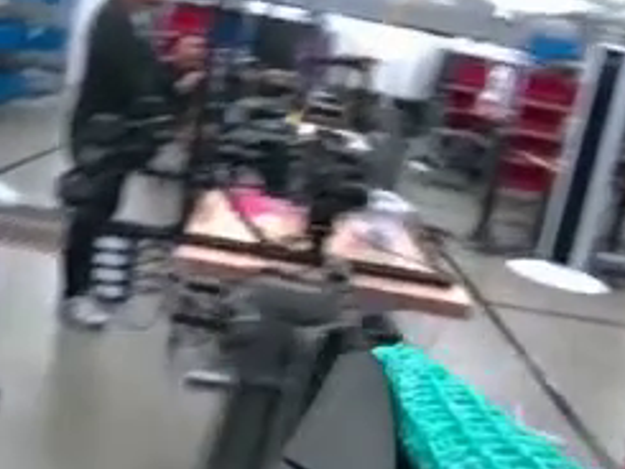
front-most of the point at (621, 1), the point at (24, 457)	point at (24, 457)
